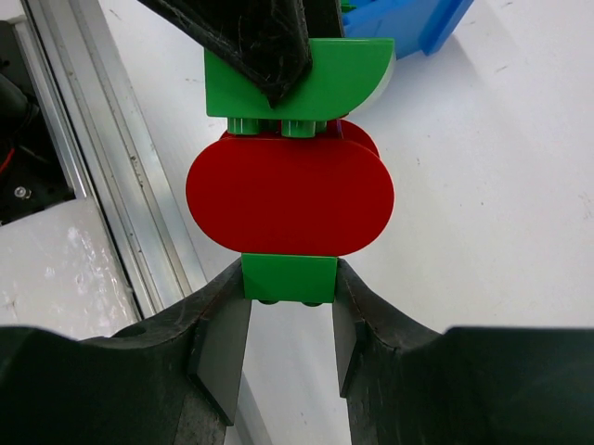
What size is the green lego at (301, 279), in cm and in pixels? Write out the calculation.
Real span ≈ 3.1 cm
Edges: (244, 277), (334, 281)
Apparent span = √((334 - 244)² + (281 - 277)²) = 90 px
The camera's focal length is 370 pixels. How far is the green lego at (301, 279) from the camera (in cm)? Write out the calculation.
Depth = focal length × real span / apparent span = 370 × 3.1 / 90 = 12.7 cm
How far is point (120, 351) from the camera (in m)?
0.04
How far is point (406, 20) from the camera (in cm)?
31.7
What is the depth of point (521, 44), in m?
0.41
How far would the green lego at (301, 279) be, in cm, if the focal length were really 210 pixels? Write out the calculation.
Depth = focal length × real span / apparent span = 210 × 3.1 / 90 = 7.2 cm
